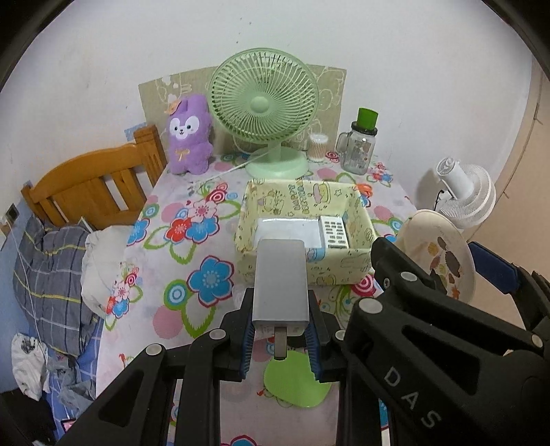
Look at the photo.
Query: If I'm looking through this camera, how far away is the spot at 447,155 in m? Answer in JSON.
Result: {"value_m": 0.640}
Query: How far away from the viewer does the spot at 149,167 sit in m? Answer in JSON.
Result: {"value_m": 0.568}
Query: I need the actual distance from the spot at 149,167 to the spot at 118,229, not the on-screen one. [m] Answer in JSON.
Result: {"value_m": 0.222}
